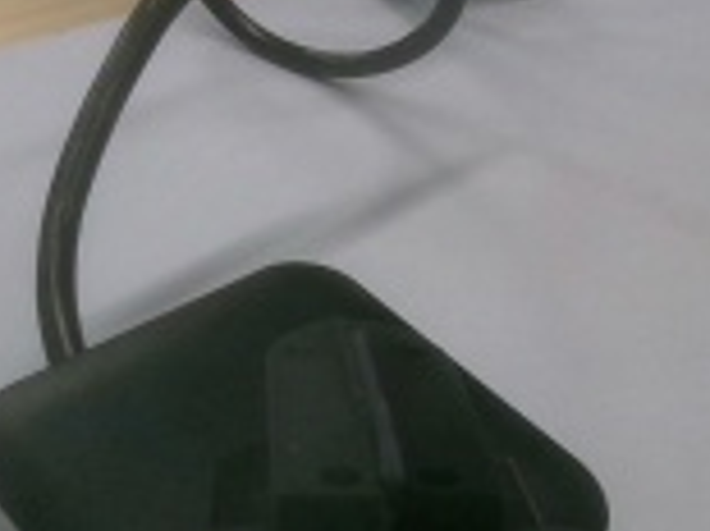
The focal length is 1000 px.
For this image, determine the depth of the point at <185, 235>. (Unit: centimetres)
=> roughly 23.4 cm
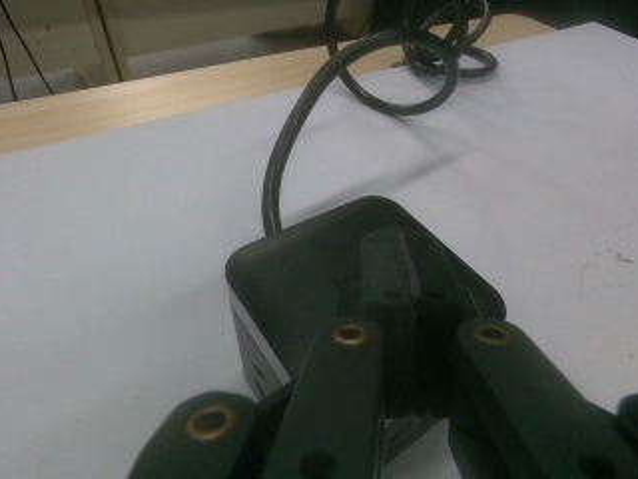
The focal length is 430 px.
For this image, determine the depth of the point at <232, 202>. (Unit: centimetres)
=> roughly 22.0 cm
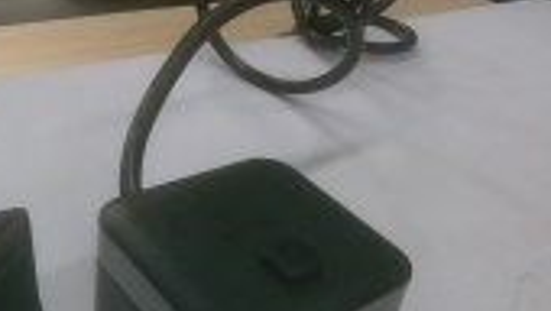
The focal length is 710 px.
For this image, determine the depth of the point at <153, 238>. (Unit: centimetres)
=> roughly 16.0 cm
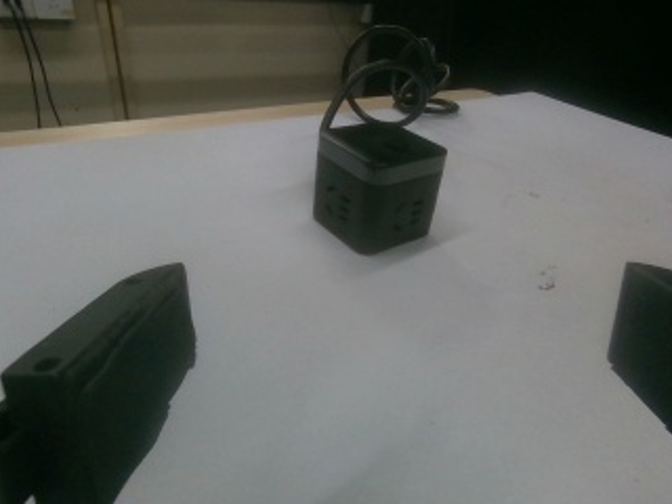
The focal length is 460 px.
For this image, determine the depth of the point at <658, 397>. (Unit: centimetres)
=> roughly 7.7 cm
